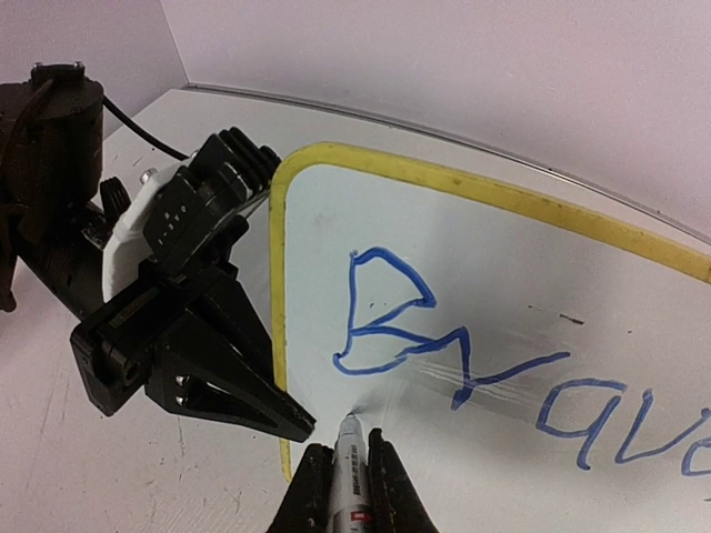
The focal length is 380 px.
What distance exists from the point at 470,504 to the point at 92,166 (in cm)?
23.6

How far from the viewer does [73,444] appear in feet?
0.853

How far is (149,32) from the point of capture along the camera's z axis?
0.574 meters

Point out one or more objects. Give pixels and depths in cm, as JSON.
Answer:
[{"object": "board", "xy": [533, 279], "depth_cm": 8.8}, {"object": "white marker", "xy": [350, 472], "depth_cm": 7.7}]

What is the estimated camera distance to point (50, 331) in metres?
0.336

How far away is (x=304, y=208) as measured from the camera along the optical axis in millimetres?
112

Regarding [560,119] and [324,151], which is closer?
[324,151]

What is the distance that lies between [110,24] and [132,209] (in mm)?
660

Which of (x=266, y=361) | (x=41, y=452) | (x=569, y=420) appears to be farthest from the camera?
(x=41, y=452)

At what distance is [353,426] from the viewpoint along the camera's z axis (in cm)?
10.5

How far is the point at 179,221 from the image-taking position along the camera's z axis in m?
0.110

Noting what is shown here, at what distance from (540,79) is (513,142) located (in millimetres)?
96

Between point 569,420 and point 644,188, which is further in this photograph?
point 644,188

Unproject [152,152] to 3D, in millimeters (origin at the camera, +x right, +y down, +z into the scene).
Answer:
(-294, -171, 512)

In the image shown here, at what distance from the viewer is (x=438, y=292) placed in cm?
10.3

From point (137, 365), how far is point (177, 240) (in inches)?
2.37

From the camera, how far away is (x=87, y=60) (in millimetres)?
493

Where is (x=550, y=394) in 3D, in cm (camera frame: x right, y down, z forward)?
(6.1, 3.9, 10.0)
